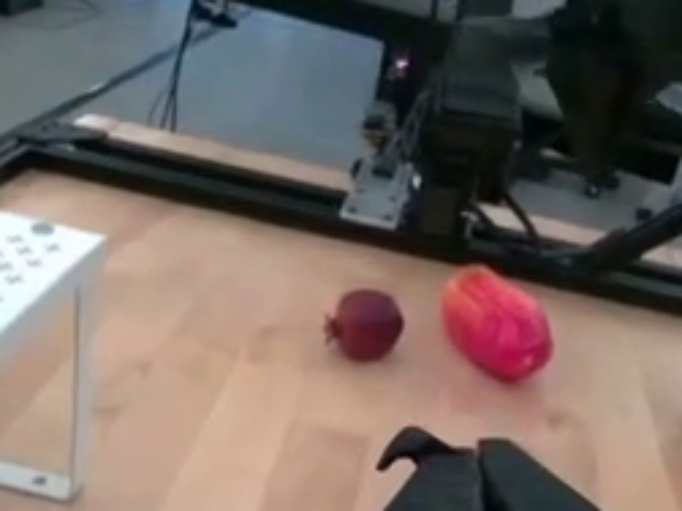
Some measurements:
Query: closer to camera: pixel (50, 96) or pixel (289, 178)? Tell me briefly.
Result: Pixel (289, 178), I think.
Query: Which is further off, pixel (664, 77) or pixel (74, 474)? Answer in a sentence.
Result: Pixel (664, 77) is the more distant one.
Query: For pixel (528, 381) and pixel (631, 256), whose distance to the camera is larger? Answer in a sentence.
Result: It's pixel (631, 256).
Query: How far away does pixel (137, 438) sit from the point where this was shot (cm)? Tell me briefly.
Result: Estimated at 47.9 centimeters.
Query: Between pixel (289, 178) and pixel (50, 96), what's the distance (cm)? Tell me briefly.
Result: Around 309.1 centimeters, point to point.
